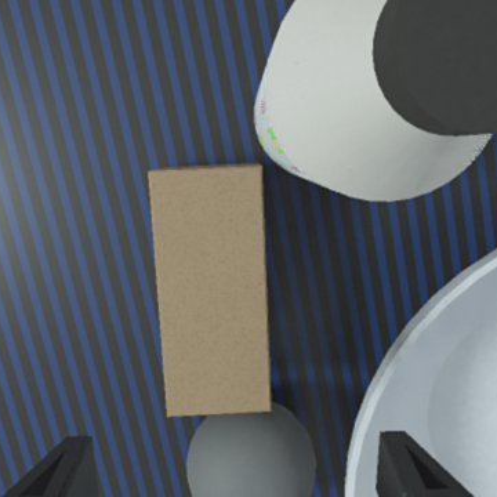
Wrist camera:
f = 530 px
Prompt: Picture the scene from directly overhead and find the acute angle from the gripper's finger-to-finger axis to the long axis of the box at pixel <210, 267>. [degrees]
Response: 88°.

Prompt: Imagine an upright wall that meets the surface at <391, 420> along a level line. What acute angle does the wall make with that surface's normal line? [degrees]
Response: 45°.

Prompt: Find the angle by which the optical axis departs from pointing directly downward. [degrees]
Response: 10°.

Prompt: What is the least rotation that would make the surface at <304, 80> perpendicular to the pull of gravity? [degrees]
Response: 65°.

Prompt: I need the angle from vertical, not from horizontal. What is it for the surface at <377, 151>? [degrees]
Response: 26°.

